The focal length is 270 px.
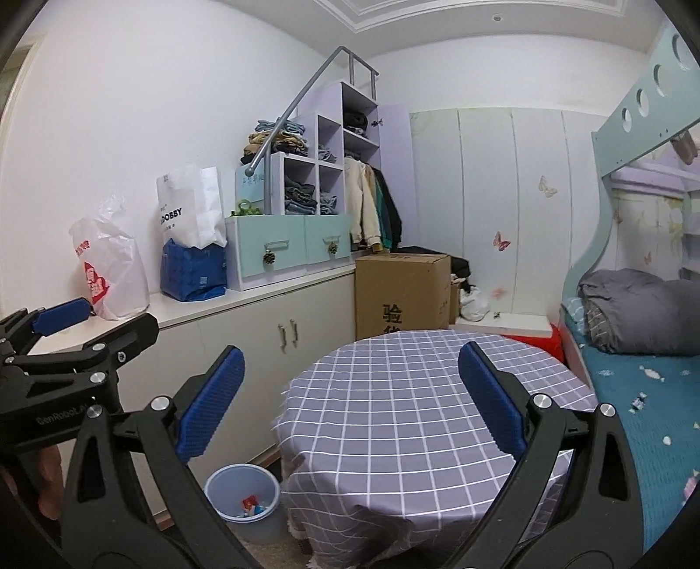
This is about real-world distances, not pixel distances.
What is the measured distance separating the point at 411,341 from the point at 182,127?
54.24 inches

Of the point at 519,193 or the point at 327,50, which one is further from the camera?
the point at 327,50

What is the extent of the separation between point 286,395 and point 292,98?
1.85 meters

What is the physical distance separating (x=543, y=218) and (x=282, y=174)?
1623mm

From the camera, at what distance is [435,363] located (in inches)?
21.29

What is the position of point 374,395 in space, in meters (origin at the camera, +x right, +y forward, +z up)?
(0.041, 0.445, -0.224)

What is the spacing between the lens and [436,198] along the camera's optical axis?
1.83 m

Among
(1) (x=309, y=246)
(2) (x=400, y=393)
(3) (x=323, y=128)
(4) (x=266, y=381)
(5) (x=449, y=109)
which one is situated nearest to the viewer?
(2) (x=400, y=393)

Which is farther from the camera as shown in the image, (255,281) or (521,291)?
(521,291)

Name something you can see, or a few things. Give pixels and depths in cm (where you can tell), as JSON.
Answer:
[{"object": "round table", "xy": [420, 394], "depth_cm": 43.7}, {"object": "bed", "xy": [648, 394]}, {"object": "cardboard box", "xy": [400, 293], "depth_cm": 132.8}]

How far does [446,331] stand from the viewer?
0.71 meters

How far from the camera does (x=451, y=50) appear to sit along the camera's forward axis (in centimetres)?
152.1

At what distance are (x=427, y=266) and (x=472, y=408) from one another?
0.91m

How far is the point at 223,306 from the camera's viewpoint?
829 mm

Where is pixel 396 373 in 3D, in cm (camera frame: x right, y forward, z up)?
(9.2, 52.3, -21.1)

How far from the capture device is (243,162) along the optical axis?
1.31 metres

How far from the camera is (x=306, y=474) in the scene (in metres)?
0.28

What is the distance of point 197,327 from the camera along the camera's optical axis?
2.429 ft
